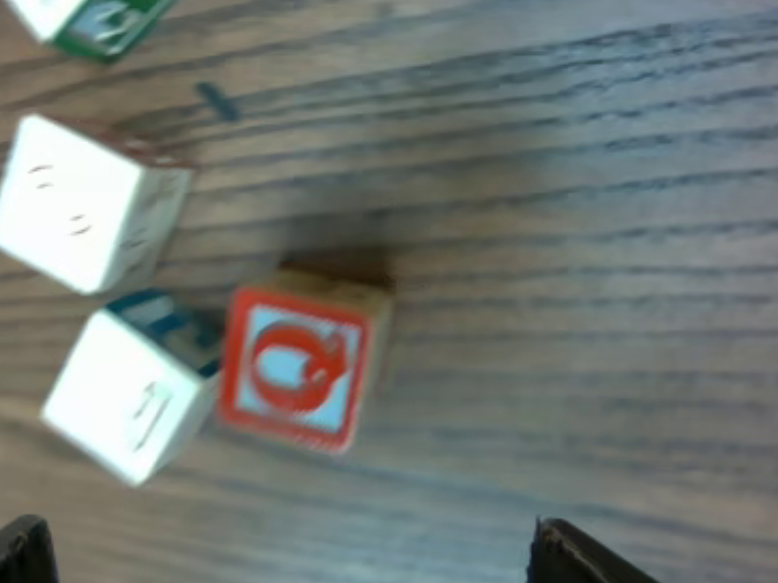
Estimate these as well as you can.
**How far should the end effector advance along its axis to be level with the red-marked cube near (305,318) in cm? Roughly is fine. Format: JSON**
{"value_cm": 5}

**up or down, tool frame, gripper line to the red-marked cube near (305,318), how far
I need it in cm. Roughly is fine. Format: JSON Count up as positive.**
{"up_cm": 1}

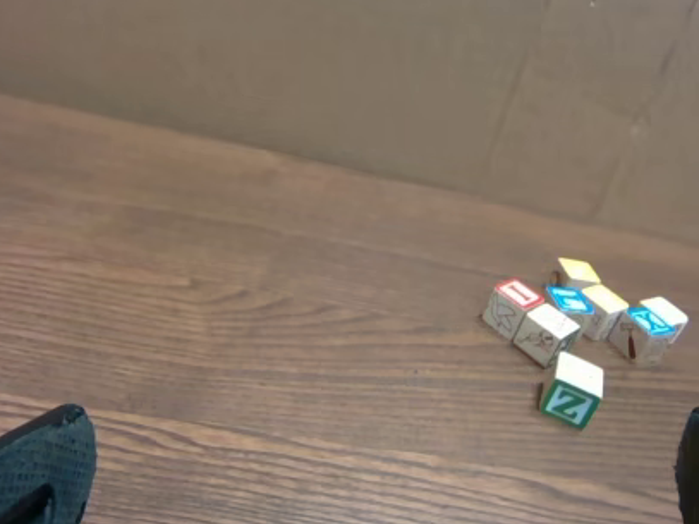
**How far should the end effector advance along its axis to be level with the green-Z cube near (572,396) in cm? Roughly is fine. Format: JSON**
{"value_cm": 20}

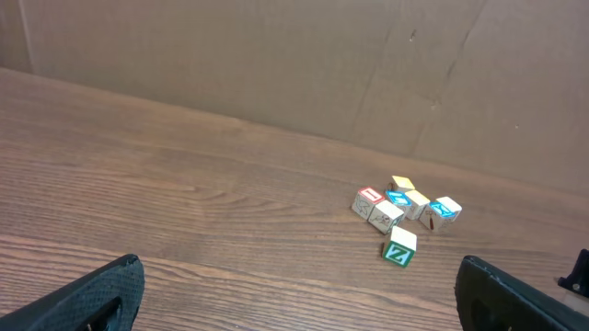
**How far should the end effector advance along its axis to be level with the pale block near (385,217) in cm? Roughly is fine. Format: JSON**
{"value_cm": 25}

